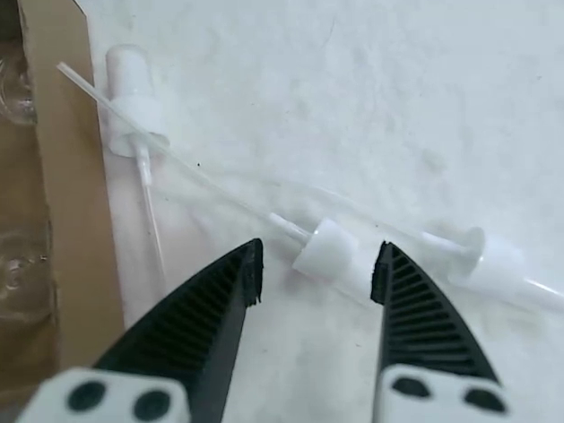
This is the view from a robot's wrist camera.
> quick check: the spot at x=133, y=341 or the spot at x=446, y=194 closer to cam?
The spot at x=133, y=341.
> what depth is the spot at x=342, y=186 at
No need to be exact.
Approx. 17 cm.
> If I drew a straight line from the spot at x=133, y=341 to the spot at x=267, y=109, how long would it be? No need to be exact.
Approx. 12 cm.
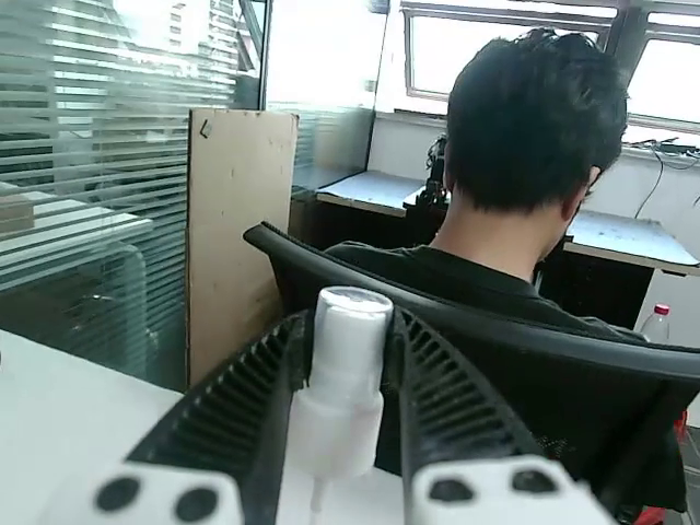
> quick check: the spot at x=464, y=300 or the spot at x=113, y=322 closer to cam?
The spot at x=464, y=300.
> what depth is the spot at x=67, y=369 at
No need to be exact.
Approx. 53 cm.
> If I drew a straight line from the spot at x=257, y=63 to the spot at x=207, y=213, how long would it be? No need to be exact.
Approx. 43 cm.
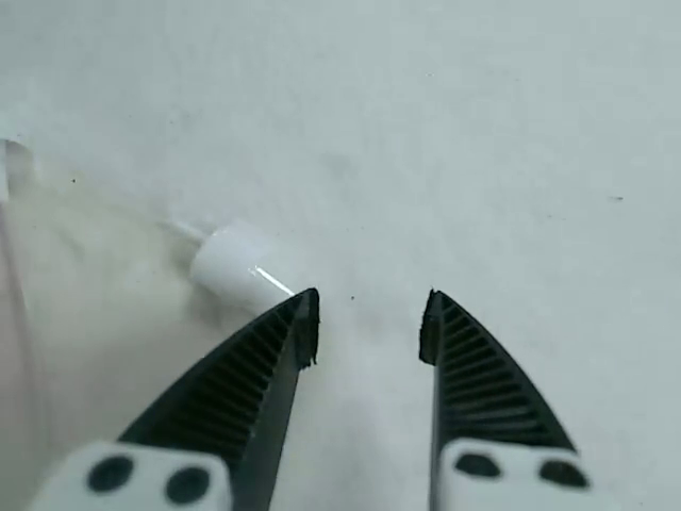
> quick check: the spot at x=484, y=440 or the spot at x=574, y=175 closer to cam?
The spot at x=484, y=440.
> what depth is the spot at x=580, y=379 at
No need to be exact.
Approx. 18 cm.
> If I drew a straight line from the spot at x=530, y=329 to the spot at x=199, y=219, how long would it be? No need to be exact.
Approx. 13 cm.
